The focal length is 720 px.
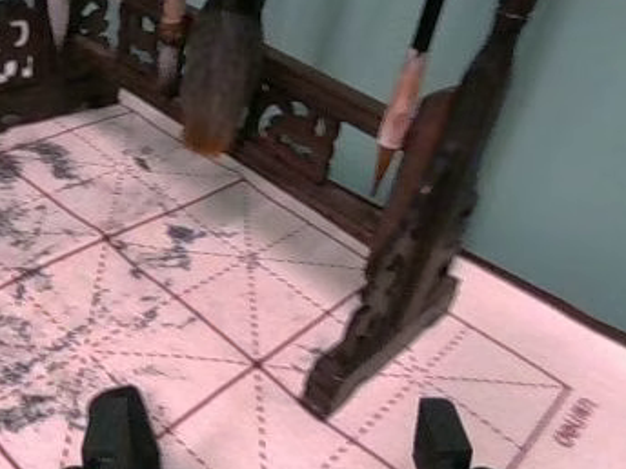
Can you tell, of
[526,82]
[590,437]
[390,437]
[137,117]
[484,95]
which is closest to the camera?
[484,95]

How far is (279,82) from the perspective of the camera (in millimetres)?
305

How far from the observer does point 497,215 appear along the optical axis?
1.310 feet

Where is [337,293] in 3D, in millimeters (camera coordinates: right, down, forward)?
(11, 28, 355)

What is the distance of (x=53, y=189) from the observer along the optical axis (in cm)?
37.2

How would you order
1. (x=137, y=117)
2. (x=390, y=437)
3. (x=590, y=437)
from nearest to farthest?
1. (x=390, y=437)
2. (x=590, y=437)
3. (x=137, y=117)

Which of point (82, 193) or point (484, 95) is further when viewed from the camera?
point (82, 193)

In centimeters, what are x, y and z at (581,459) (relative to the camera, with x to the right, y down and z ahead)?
(10.7, 9.0, 30.5)

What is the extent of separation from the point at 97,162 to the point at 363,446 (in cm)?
22.2

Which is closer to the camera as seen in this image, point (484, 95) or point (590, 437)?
point (484, 95)

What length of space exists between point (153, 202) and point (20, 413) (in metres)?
0.150

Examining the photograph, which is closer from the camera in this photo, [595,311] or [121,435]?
[121,435]

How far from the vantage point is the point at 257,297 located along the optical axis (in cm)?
34.0

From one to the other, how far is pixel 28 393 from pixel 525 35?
282mm

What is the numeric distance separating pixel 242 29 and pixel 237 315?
12.7 cm

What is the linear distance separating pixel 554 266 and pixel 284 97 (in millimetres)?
179

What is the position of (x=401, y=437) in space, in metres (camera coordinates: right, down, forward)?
(0.034, 0.080, 0.292)

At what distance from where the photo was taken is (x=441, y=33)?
38.2 cm

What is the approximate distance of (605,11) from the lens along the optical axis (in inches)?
13.28

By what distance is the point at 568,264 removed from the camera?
0.388 meters

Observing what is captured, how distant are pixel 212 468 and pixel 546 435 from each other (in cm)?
14.2

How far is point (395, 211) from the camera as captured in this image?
0.276 m

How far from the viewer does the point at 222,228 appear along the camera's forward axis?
37.7 cm
